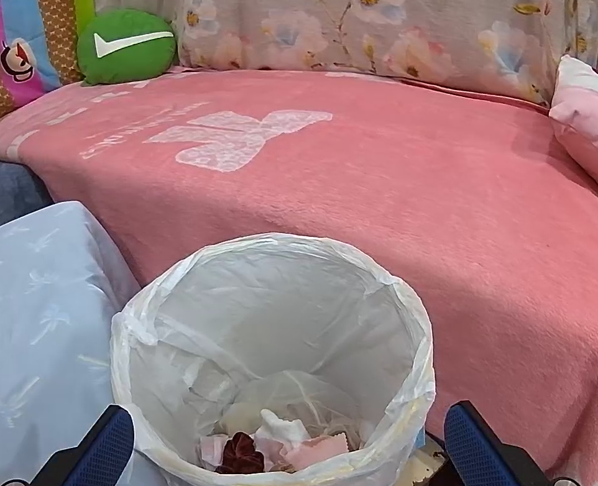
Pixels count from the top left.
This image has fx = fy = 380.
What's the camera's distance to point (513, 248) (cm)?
Approximately 33 cm.
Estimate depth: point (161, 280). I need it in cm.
Approximately 32 cm.
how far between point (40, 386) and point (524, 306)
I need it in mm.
Approximately 410 mm.
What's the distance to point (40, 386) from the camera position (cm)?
Approximately 24 cm.
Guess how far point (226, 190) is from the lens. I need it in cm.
Approximately 43 cm.
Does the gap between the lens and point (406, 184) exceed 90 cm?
Nope.
